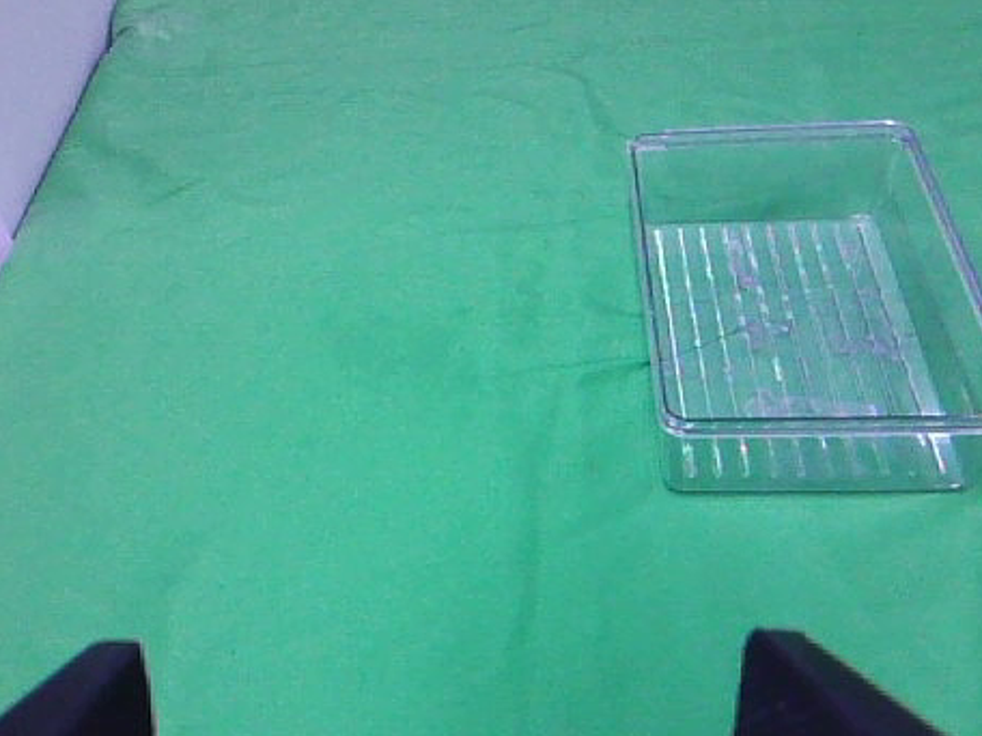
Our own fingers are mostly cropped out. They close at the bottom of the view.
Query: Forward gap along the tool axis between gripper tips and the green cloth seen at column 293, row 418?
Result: About 34.9cm.
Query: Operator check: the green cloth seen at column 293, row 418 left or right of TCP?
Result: For the green cloth seen at column 293, row 418, it's left.
